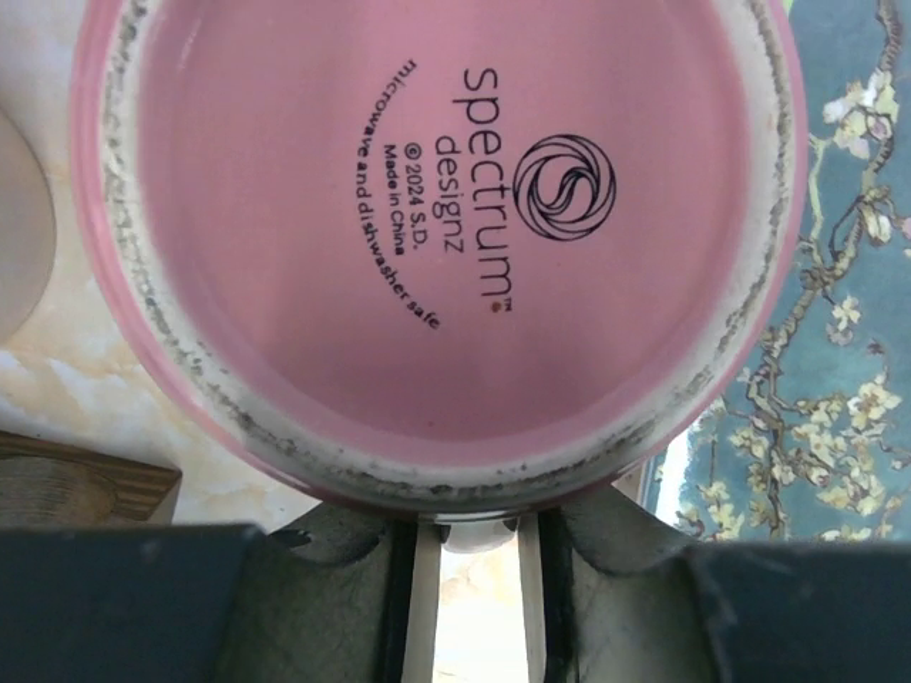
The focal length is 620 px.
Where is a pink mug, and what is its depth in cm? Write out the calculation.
Location: (436, 214)
Edge pixels: (91, 259), (789, 259)
Size in pixels = 789 - 91 = 698 px
True size ≈ 9.0 cm
Depth = focal length * true size / size in pixels = 620 * 9.0 / 698 = 8.0 cm
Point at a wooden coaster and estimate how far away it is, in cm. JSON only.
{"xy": [23, 487], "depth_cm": 16.5}
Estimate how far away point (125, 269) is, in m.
0.07
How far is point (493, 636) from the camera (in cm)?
21.2
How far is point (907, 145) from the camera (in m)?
0.19
